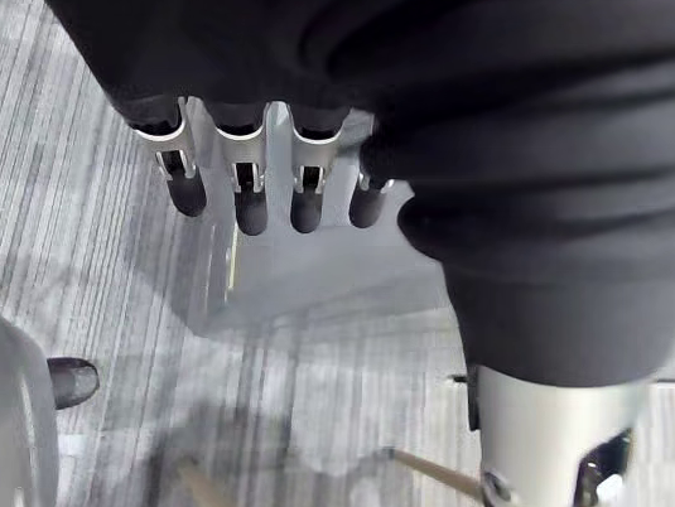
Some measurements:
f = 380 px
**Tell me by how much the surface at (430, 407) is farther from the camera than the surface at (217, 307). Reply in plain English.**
The difference in camera distance, the surface at (430, 407) minus the surface at (217, 307), is 14.4 cm.

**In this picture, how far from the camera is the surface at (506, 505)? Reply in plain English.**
Looking through the camera, the surface at (506, 505) is about 11.3 cm away.

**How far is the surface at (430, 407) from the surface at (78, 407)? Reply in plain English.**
From the surface at (430, 407) to the surface at (78, 407) it is 57.5 cm.

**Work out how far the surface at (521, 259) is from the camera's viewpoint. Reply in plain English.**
The depth of the surface at (521, 259) is 6.4 cm.

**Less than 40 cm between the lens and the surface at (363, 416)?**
no

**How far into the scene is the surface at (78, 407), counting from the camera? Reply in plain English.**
The estimated depth of the surface at (78, 407) from the camera is 47.2 cm.

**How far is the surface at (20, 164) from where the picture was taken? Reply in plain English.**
Measured from the camera, the surface at (20, 164) is 49.4 cm away.

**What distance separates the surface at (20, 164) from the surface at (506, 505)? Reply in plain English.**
The direct distance between the surface at (20, 164) and the surface at (506, 505) works out to 63.1 cm.

